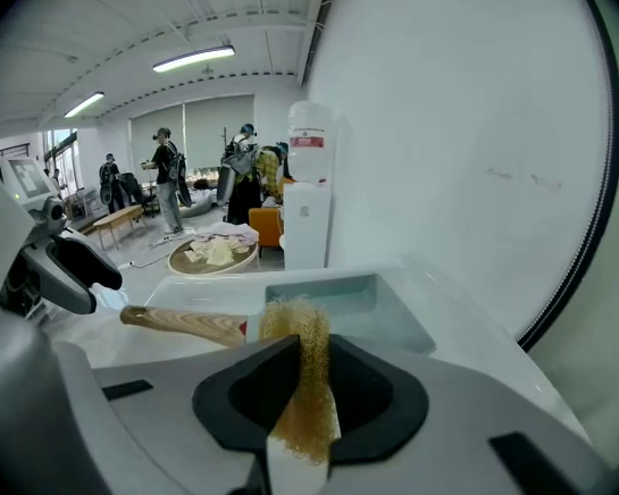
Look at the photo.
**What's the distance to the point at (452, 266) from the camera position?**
9.9 in

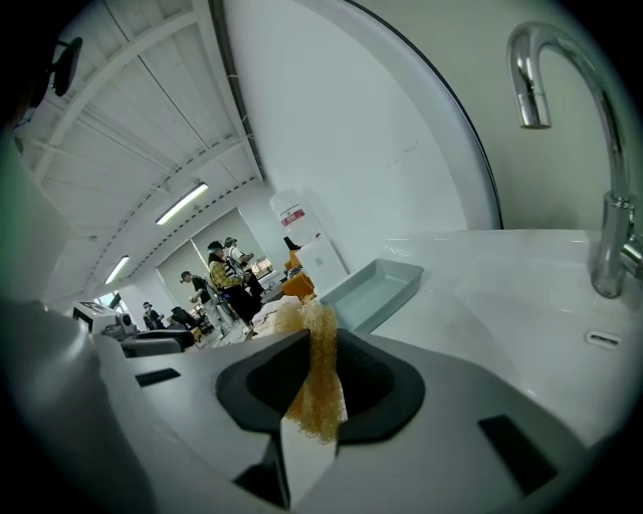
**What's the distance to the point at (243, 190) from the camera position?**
138.7 in

